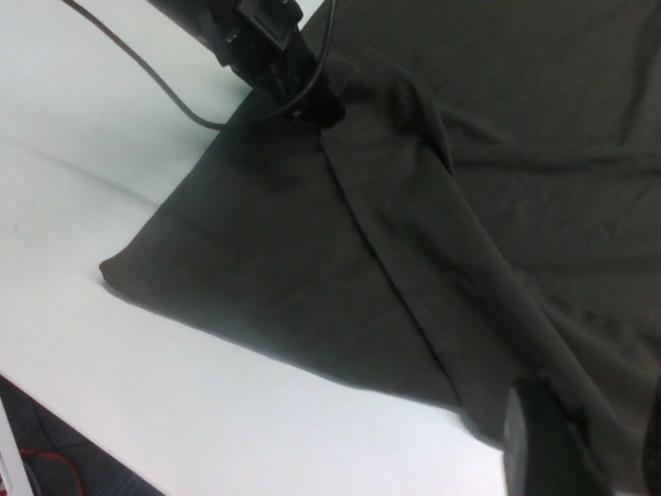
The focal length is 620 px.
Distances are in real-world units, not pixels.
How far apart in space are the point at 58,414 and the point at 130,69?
0.36 metres

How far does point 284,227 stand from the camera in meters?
0.50

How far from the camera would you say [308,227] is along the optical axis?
0.49 m

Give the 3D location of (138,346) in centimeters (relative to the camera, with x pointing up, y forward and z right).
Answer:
(-7.4, 48.0, -14.4)

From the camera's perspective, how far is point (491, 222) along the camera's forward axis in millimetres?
454

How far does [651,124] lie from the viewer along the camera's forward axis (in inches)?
18.20

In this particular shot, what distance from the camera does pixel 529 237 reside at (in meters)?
0.44

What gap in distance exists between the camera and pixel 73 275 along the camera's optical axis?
53.4cm

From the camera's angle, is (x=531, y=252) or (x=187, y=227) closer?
(x=531, y=252)

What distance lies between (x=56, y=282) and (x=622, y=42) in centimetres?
51.1

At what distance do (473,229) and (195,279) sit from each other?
0.22 metres

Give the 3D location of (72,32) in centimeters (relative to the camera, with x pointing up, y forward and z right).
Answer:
(24.0, 72.2, -28.6)

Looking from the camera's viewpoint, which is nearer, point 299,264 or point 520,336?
point 520,336

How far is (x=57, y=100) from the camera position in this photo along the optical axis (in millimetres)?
663

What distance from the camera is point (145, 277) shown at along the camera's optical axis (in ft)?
1.68

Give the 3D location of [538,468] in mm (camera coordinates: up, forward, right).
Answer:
(-30, 84, 29)

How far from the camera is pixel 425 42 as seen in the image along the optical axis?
1.874 feet

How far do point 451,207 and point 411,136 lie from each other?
8.3 cm

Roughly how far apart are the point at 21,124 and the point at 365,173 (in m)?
0.38

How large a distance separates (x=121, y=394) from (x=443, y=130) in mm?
321

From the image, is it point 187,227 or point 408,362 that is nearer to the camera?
point 408,362
